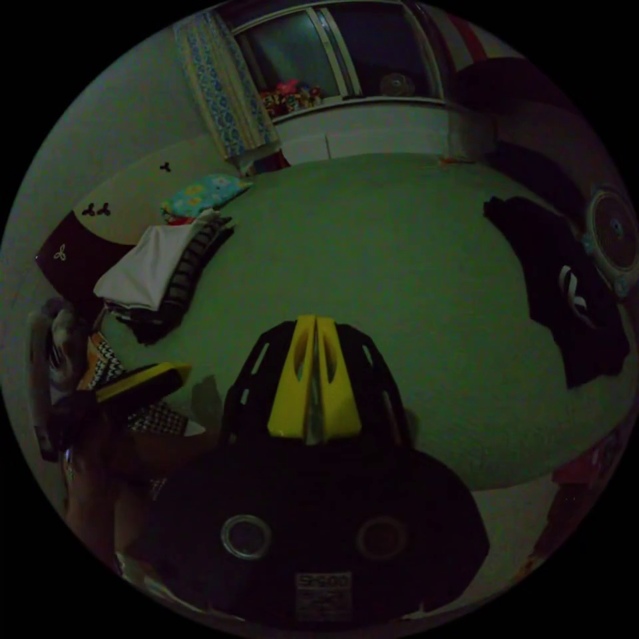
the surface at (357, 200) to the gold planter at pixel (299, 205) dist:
not in the image
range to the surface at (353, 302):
303 millimeters
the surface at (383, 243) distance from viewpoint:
371 millimeters
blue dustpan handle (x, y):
no blue dustpan handle in view
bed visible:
yep
